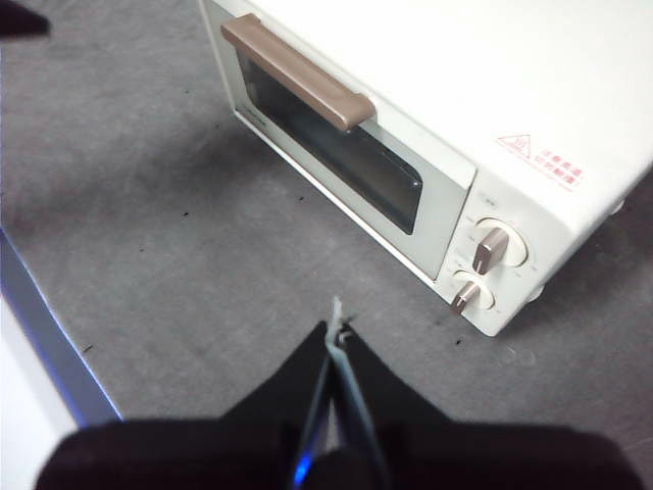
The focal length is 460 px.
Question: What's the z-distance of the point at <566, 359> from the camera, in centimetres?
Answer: 40.5

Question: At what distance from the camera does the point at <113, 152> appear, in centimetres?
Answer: 52.6

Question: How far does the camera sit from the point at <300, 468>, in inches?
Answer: 3.1

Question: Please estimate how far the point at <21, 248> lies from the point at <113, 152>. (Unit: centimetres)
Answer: 14.0

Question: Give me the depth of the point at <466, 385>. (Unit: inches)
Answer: 15.6

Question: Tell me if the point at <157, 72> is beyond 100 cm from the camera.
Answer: No.

